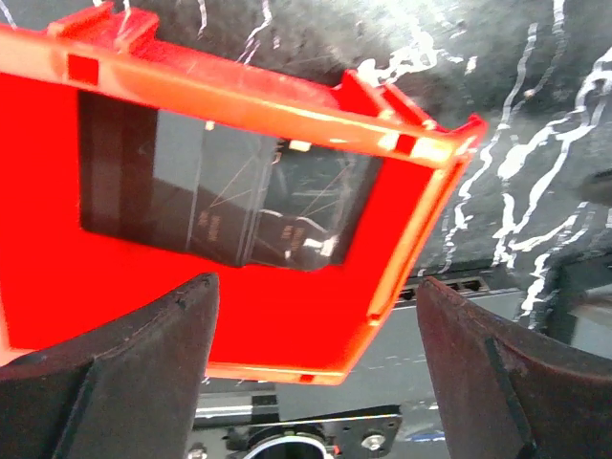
distant one of point column 9, row 255, point column 258, row 145	point column 258, row 145
point column 373, row 83 z-depth	19 cm
point column 140, row 38 or point column 406, row 304 farther away	point column 406, row 304
point column 226, row 267 distance from lens	23 cm
point column 140, row 38 ↔ point column 9, row 255 distance	9 cm
point column 438, row 319 camera range	12 cm
